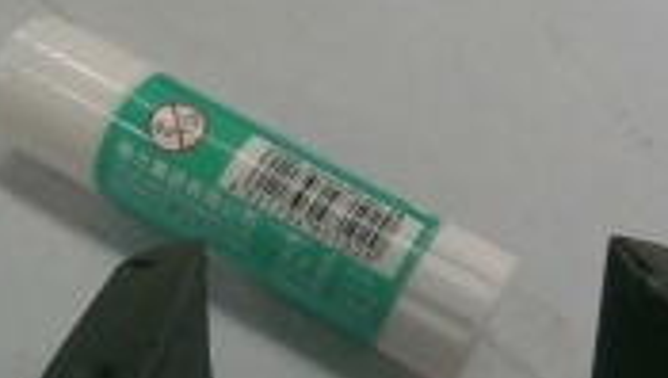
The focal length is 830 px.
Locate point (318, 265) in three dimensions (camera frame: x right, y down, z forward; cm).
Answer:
(-0.3, 1.3, 13.4)

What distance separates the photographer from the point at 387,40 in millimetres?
201

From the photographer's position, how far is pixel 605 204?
0.179 metres

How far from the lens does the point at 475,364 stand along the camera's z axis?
0.149 m

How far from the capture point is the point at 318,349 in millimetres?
147

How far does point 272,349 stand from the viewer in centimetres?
14.5

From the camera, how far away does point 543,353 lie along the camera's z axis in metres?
0.153

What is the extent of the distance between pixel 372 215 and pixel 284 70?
0.215 ft

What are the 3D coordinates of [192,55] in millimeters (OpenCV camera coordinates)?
(-32, -30, 189)

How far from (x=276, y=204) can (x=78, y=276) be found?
41 millimetres

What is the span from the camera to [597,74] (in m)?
0.205

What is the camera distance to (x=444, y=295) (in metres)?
0.130

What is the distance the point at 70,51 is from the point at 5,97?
0.014m

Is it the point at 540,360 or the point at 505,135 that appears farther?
the point at 505,135

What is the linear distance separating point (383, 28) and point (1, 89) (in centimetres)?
9.2

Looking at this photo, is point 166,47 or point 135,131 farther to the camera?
point 166,47

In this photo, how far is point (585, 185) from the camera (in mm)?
181

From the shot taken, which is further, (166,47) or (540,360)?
(166,47)

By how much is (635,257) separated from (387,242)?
5.0cm

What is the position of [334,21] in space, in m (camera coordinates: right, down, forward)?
(0.000, -0.040, 0.203)

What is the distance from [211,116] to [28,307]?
1.82 inches
